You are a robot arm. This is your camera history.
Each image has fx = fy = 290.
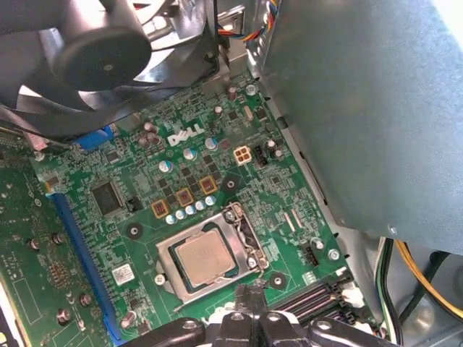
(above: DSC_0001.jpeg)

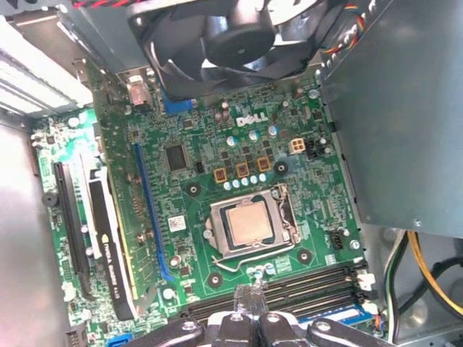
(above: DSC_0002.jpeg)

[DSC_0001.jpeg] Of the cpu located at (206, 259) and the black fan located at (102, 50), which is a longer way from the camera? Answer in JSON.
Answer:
{"answer": "cpu"}
